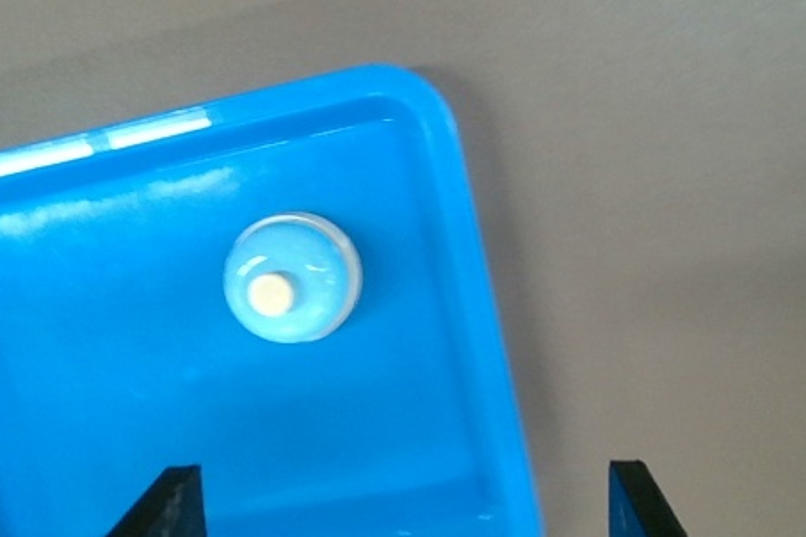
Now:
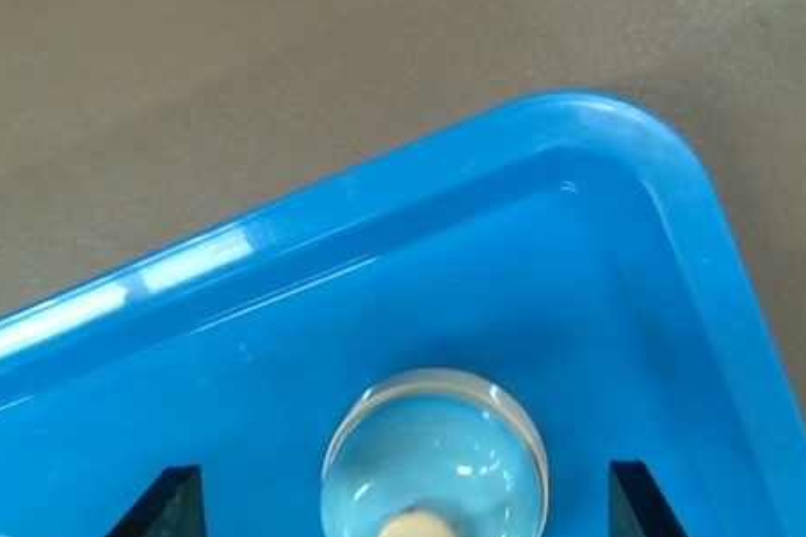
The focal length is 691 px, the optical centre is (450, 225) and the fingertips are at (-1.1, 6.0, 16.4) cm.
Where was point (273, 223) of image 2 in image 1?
[223, 110]
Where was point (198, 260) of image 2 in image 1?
[177, 124]
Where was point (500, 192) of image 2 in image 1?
[351, 117]
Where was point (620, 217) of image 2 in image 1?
[413, 144]
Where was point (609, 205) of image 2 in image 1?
[408, 138]
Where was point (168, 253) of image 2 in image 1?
[158, 117]
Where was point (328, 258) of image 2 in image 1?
[252, 137]
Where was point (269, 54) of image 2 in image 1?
[236, 11]
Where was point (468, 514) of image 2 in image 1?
[303, 286]
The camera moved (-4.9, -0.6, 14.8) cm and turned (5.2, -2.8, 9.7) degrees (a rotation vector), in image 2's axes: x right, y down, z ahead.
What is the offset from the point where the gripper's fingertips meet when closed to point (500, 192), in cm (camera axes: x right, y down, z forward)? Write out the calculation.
Same point in image 1: (351, 117)
Lens distortion: small
Corrected for the turn = (351, 117) rotated by (-5.2, 2.8, -9.7) degrees = (375, 196)
Disparity in x = 375 − 500 = -125 px
Pixels from centre = 375 − 450 = -75 px
Depth = (focal length × move right − pixels from centre × move ahead) ÷ disparity = (691 × (-4.9) − (-75) × 14.8) ÷ (-125) = (-3385.9 − (-1110)) ÷ (-125) = -2275.9 ÷ (-125) = 18.2 cm
Right of the camera = (x − centre x) × depth ÷ focal length = (500 − 450) × 18.2 ÷ 691 = 1.3 cm
Down from the camera = (y − centre y) × depth ÷ focal length = (192 − 225) × 18.2 ÷ 691 = -0.9 cm
From the fingertips = (right, down, depth) − fingertips = (1.3, -0.9, 18.2) − (-1.1, 6.0, 16.4) = (2.4, -6.9, 1.8) cm
Between the fingers? no
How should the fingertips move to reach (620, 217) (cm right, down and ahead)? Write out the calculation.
Same point in image 1: (413, 144)
Lens distortion: small
Corrected for the turn = (413, 144) rotated by (-5.2, 2.8, -9.7) degrees = (439, 211)
Disparity in x = 439 − 620 = -181 px
Pixels from centre = 439 − 450 = -11 px
Depth = (focal length × move right − pixels from centre × move ahead) ÷ disparity = (691 × (-4.9) − (-11) × 14.8) ÷ (-181) = (-3385.9 − (-162.8)) ÷ (-181) = -3223.1 ÷ (-181) = 17.8 cm
Right of the camera = (x − centre x) × depth ÷ focal length = (620 − 450) × 17.8 ÷ 691 = 4.4 cm
Down from the camera = (y − centre y) × depth ÷ focal length = (217 − 225) × 17.8 ÷ 691 = -0.2 cm
From the fingertips = (right, down, depth) − fingertips = (4.4, -0.2, 17.8) − (-1.1, 6.0, 16.4) = (5.5, -6.2, 1.4) cm
Between the fingers? no
